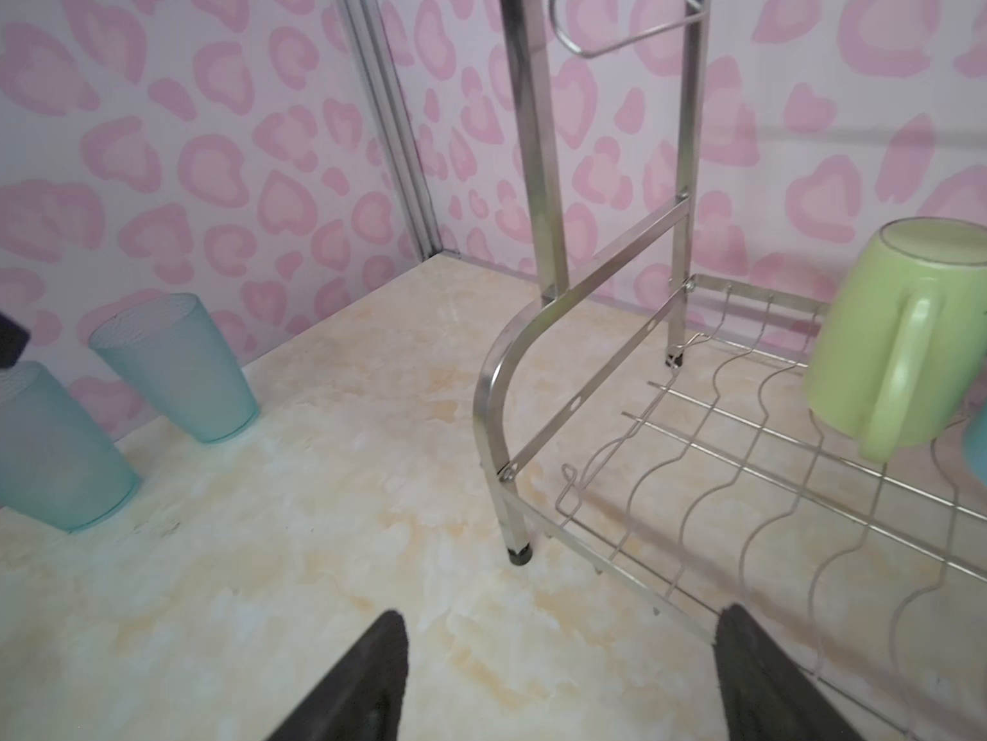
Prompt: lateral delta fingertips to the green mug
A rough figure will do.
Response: Right by 176 millimetres

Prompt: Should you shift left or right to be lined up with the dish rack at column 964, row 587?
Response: Right

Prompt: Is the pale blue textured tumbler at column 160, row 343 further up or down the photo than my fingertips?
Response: Up

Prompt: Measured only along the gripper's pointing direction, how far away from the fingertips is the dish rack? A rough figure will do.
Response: 110 millimetres

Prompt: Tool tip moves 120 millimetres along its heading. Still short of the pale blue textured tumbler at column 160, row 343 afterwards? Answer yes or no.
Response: Yes

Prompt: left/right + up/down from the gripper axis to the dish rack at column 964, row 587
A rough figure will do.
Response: Right by 239 millimetres and down by 121 millimetres

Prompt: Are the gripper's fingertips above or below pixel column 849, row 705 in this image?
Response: Above

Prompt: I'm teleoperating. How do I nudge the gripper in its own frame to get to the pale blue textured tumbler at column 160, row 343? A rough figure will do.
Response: Left by 310 millimetres, down by 36 millimetres and forward by 260 millimetres

